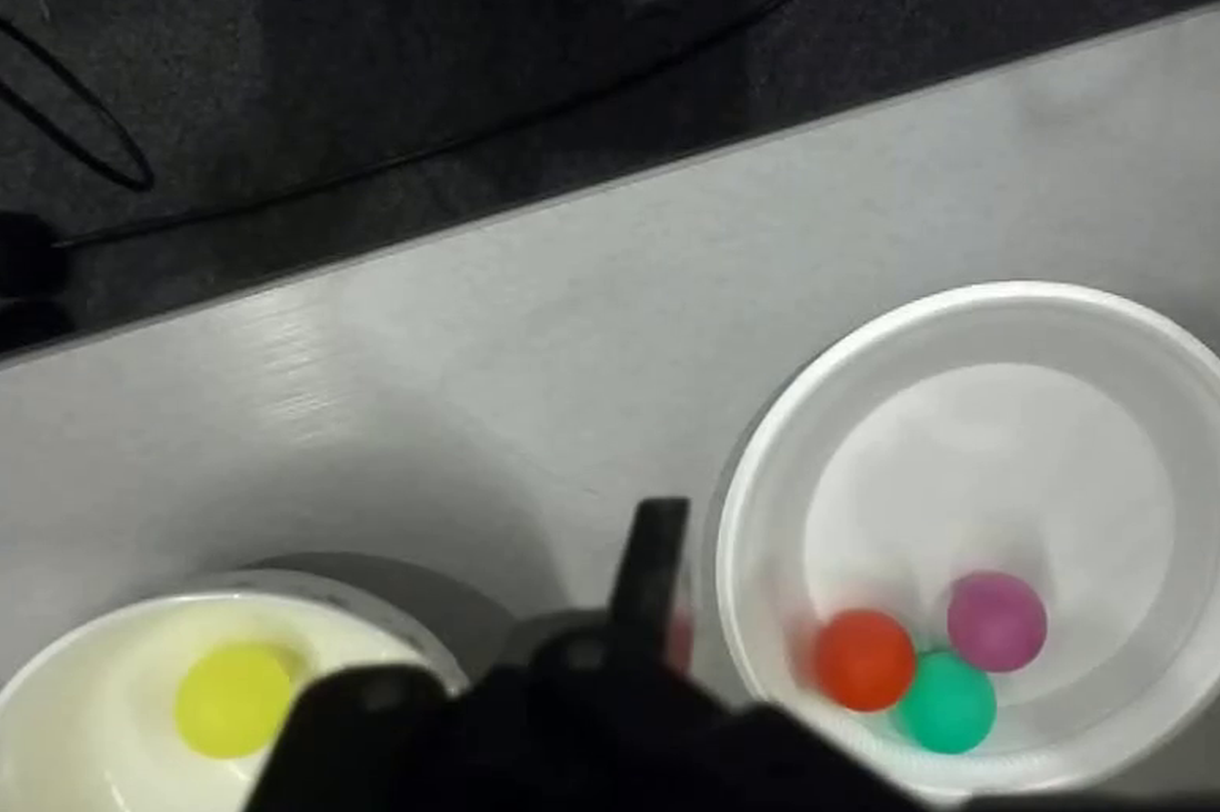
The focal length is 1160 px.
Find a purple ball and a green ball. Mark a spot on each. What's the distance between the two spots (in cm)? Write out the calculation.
Purple ball: at (999, 623), depth ≈ 44.8 cm
Green ball: at (948, 702), depth ≈ 45.1 cm
Difference in the image plane ≈ 3.7 cm
Depth difference = 45.1 − 44.8 = 0.3 cm
Straight-line distance = √(difference in the image plane² + depth difference²) = √(3.7² + 0.3²) = 3.7 cm
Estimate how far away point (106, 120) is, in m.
1.172
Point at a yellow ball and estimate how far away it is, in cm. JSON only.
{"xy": [236, 699], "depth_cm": 43.0}
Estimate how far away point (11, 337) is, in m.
1.212
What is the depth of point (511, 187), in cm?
123.2
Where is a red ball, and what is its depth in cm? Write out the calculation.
Position in the image: (865, 657)
Edges: (808, 661), (917, 661)
Apparent size = 917 − 808 = 109 px
Physical size ≈ 4.3 cm
Depth = focal length × physical size ÷ apparent size = 1160 × 4.3 ÷ 109 = 45.8 cm
